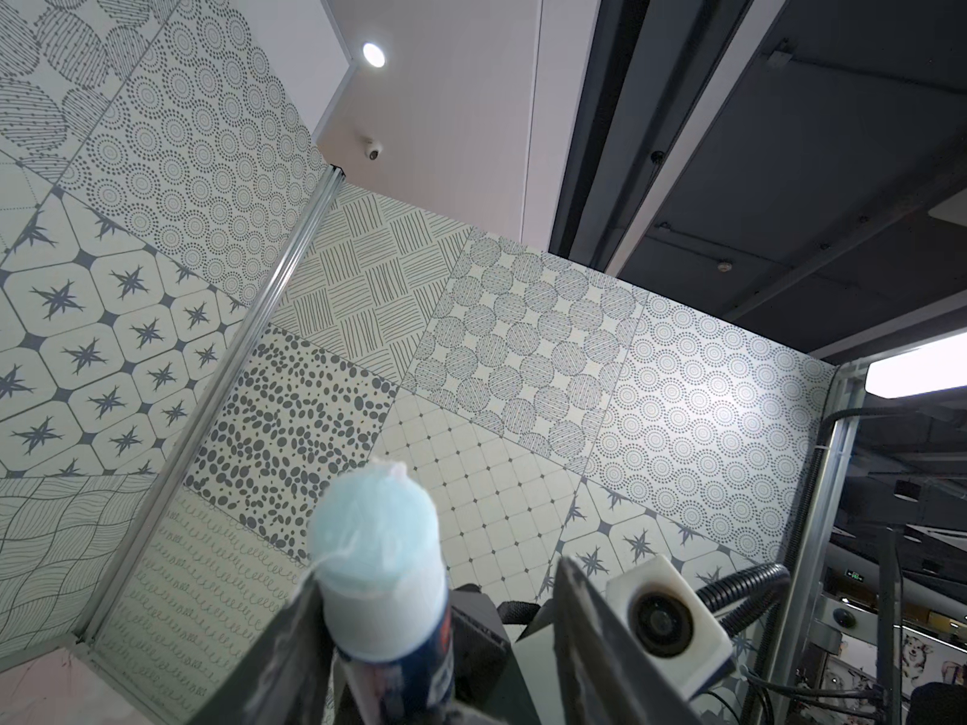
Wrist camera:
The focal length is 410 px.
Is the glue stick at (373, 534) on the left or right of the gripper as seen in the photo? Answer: Left
